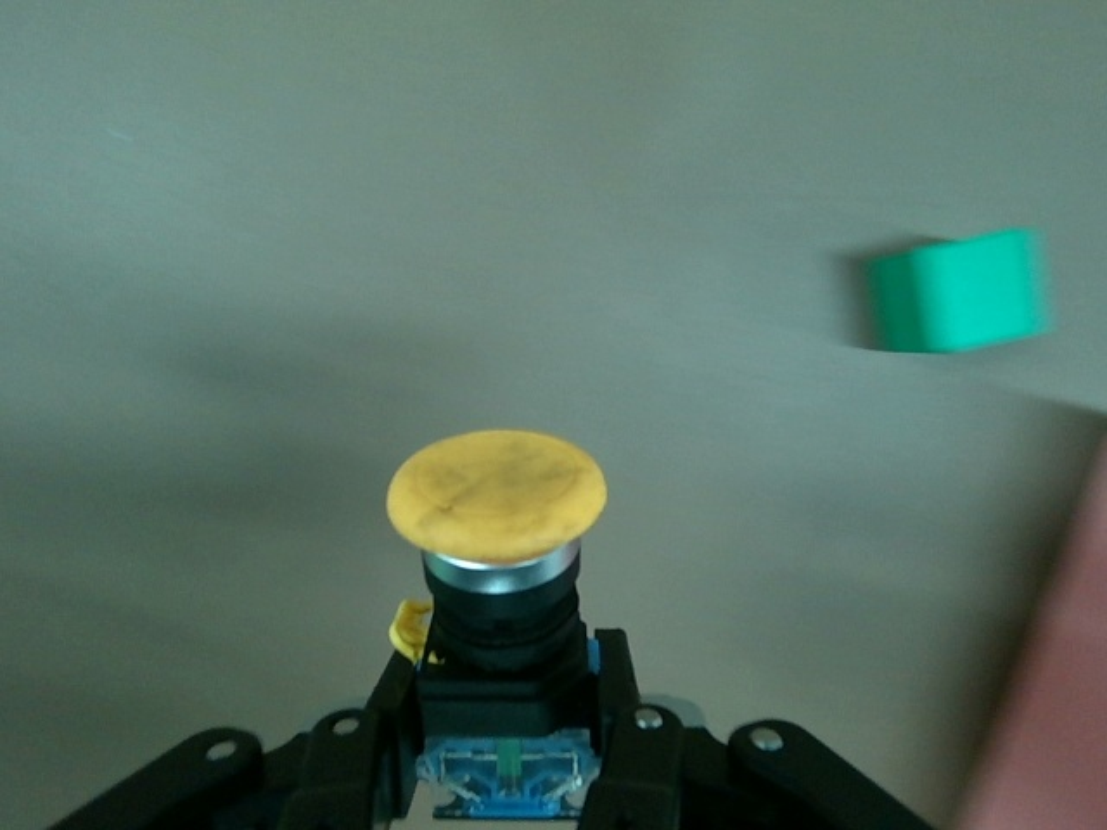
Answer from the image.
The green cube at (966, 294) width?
4.8 cm
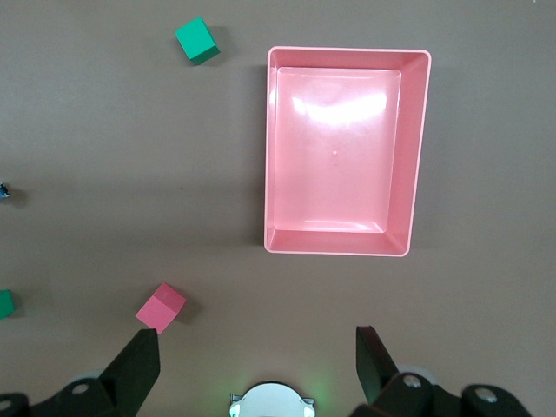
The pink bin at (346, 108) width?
25.2 cm
